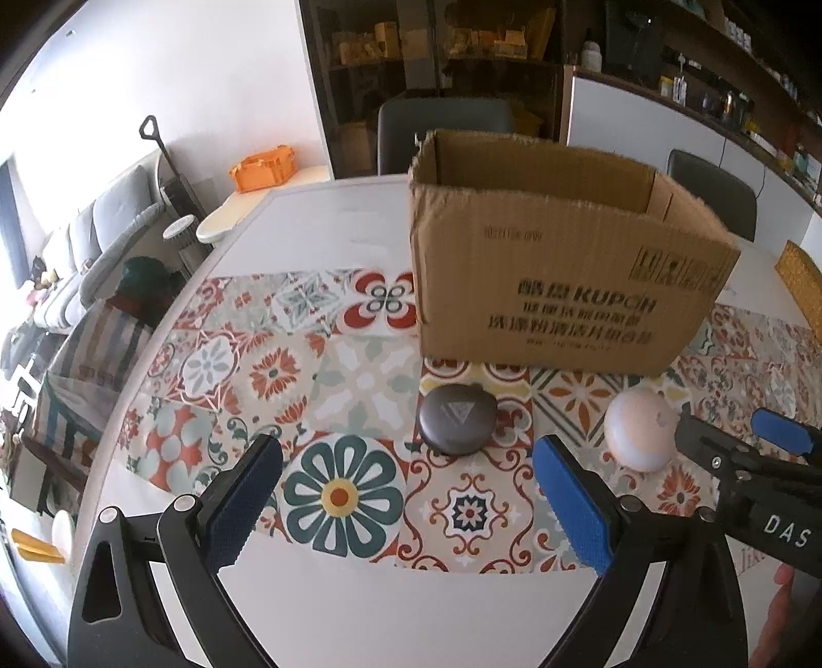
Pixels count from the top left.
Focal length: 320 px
| grip width for the dark grey round case (centimetres) | 5.5 |
| nearer to lens (the orange crate / the open cardboard box) | open cardboard box |
| range the dark grey round case @ x=456, y=419 to the dome @ x=640, y=434 (centimetres) | 13.8 |
